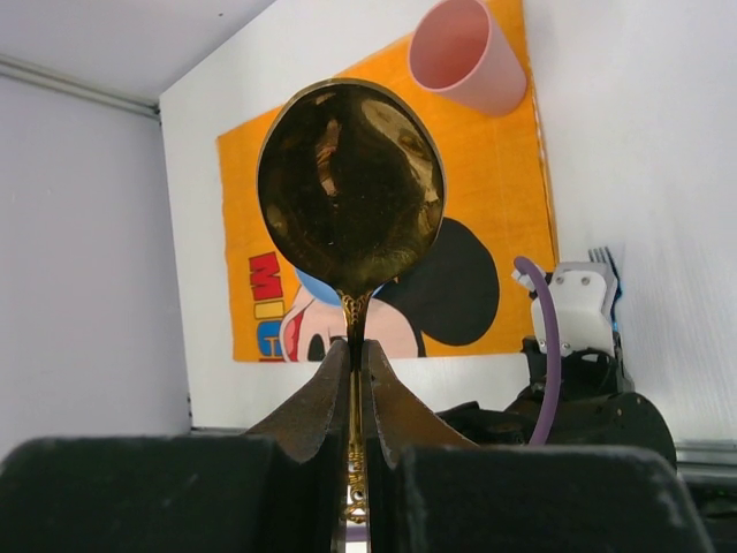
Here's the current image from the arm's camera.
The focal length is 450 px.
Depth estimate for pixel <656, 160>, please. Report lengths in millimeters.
Roughly 423 millimeters from the viewpoint.
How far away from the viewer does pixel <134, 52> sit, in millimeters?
I'd say 833 millimeters.
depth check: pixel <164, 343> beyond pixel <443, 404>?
yes
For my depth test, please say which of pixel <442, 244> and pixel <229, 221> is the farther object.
The farther one is pixel <229, 221>.
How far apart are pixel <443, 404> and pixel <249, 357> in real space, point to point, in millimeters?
Estimated: 376 millimeters.
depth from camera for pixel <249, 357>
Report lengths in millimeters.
The depth is 786 millimeters.
